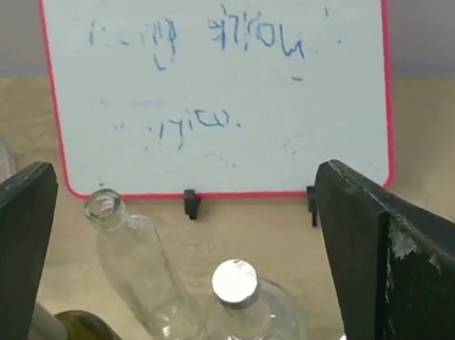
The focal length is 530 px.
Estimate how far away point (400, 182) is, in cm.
65.3
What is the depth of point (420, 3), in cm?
68.3
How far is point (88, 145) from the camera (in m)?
0.70
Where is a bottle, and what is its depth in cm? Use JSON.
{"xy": [140, 271], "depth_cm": 45.0}
